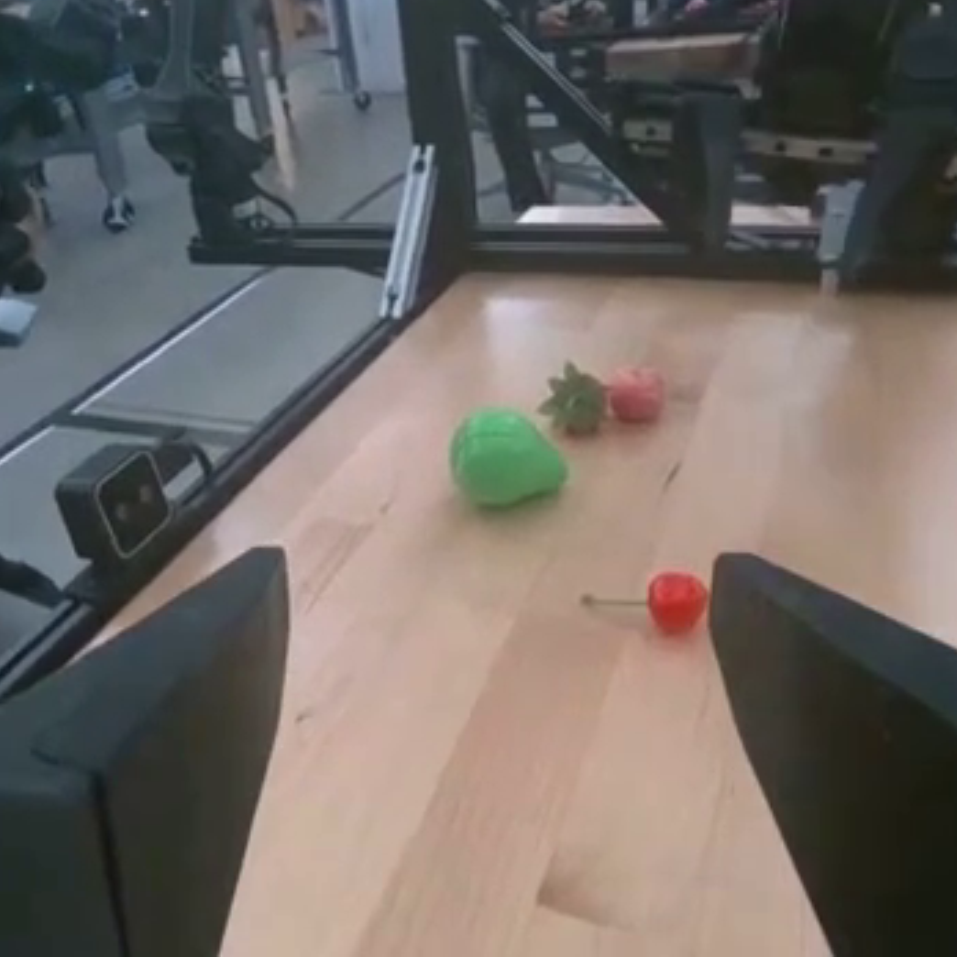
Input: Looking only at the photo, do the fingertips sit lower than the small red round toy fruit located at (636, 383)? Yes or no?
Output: Yes.
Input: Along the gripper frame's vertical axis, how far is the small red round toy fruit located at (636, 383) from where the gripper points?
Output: 3.4 inches down.
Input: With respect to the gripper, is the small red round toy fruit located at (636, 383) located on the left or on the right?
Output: right
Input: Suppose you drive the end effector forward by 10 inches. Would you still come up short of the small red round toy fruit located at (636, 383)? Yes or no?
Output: Yes.
